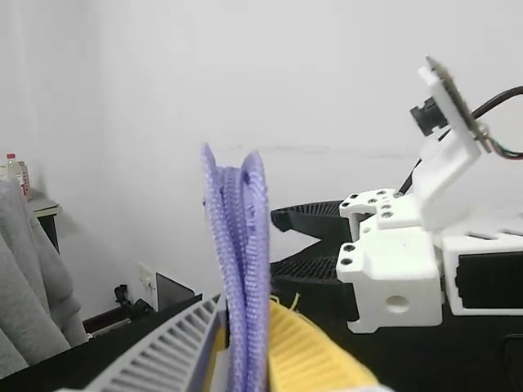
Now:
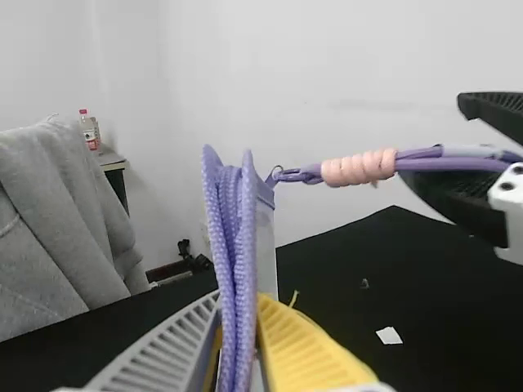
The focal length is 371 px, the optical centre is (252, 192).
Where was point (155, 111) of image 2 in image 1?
[90, 154]
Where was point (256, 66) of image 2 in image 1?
[192, 113]
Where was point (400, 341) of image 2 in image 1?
hidden
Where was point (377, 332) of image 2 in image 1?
hidden
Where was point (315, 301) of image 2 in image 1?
hidden
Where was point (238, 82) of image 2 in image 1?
[175, 128]
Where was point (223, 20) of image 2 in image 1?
[159, 70]
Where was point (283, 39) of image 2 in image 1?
[216, 90]
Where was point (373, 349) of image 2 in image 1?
hidden
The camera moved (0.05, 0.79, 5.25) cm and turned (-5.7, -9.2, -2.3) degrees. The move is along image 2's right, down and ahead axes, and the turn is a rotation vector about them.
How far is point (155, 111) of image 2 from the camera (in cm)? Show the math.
Match in image 1: (90, 154)
Lens distortion: small
Without the rotation = (90, 154) rotated by (5.7, 9.2, 2.3) degrees = (157, 114)
Disparity in y = 114 − 111 = 3 px, too small to triangulate
Estimated depth ≈ 186.2 cm
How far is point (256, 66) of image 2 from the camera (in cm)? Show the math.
Match in image 1: (192, 113)
Lens distortion: small
Without the rotation = (192, 113) rotated by (5.7, 9.2, 2.3) degrees = (255, 73)
Disparity in y = 73 − 66 = 7 px, too small to triangulate
Estimated depth ≈ 119.9 cm
